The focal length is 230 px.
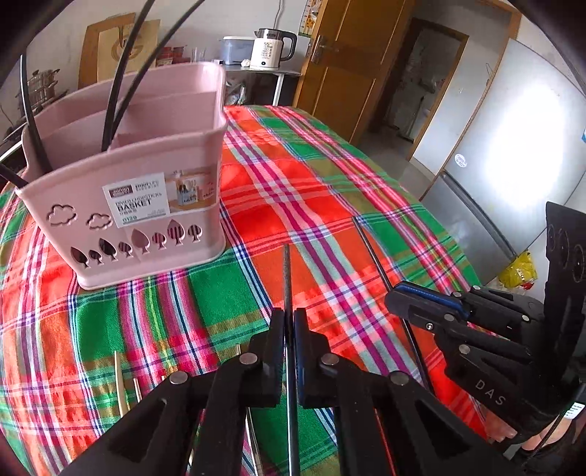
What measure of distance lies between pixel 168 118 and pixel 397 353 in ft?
0.820

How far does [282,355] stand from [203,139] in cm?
10.9

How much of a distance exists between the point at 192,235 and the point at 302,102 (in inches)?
50.67

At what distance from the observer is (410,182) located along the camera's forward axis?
6.696ft

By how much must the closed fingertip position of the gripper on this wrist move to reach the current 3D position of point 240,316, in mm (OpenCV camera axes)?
(-36, 9, 27)

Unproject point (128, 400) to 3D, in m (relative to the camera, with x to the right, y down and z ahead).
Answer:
(-0.109, 0.097, 0.098)

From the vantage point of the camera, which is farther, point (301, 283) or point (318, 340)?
point (301, 283)

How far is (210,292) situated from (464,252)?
0.981 meters

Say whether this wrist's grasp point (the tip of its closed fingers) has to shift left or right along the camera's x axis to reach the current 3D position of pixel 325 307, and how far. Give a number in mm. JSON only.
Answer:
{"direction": "right", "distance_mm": 29}

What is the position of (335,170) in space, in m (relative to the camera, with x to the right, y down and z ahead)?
(0.066, -0.126, 0.308)

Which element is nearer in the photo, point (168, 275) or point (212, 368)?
point (212, 368)

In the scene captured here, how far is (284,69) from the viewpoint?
89.5cm

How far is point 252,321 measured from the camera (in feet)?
0.516

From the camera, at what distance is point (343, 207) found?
0.836 ft

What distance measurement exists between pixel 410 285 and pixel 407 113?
3975mm

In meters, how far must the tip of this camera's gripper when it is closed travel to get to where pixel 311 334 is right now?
0.036

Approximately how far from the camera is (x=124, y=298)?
13.9cm

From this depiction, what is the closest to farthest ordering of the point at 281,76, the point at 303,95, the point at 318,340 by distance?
the point at 318,340 < the point at 281,76 < the point at 303,95

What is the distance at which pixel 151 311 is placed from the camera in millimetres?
139

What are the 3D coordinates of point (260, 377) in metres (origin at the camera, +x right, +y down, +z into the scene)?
(-0.011, 0.045, 0.075)

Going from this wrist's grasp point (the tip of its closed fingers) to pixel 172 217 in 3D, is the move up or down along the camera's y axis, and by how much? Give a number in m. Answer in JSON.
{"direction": "up", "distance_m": 0.060}

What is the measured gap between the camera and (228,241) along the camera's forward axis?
19.2 cm

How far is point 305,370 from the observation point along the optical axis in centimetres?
7.6

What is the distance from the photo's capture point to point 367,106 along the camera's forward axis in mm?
1380

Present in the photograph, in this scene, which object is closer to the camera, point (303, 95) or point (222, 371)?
point (222, 371)

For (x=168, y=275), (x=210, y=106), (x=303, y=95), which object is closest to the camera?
(x=210, y=106)

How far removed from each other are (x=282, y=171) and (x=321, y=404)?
26.3cm
